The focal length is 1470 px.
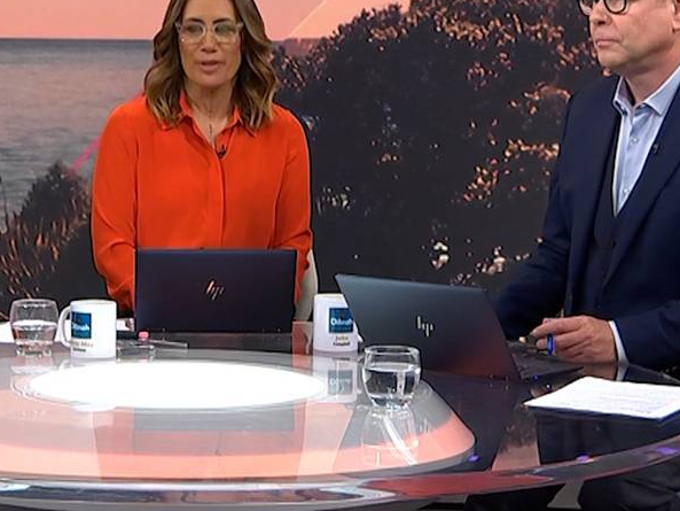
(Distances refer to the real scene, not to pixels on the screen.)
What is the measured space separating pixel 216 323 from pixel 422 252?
96.5 inches

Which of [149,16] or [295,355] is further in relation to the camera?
[149,16]

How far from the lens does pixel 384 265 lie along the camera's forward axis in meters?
5.41

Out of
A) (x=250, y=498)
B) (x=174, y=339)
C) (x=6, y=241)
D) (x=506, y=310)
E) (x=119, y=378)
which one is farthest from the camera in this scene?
(x=6, y=241)

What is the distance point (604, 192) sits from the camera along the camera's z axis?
318 cm

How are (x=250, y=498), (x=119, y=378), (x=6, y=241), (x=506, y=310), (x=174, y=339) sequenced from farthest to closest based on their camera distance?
(x=6, y=241) > (x=506, y=310) > (x=174, y=339) > (x=119, y=378) > (x=250, y=498)

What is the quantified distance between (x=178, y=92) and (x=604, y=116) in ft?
3.68

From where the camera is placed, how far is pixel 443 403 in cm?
227

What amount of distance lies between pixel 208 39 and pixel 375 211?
71.4 inches

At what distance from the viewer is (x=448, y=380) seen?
2469mm

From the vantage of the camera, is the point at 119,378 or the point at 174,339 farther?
the point at 174,339

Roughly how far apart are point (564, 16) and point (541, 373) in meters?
2.97

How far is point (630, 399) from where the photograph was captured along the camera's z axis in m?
2.29

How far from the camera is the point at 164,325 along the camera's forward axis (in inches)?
117

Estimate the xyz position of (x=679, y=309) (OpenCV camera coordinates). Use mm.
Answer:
(655, 105, 2948)

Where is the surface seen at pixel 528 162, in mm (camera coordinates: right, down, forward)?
(660, -329, 5313)

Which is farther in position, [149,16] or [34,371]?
[149,16]

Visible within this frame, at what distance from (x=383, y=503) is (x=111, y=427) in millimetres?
441

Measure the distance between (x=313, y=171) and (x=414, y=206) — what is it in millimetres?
386

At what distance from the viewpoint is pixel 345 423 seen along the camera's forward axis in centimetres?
209

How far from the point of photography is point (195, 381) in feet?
7.87

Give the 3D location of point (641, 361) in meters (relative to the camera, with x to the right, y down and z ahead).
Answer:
(0.58, 0.20, 2.92)

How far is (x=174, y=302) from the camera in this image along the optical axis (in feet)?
9.70
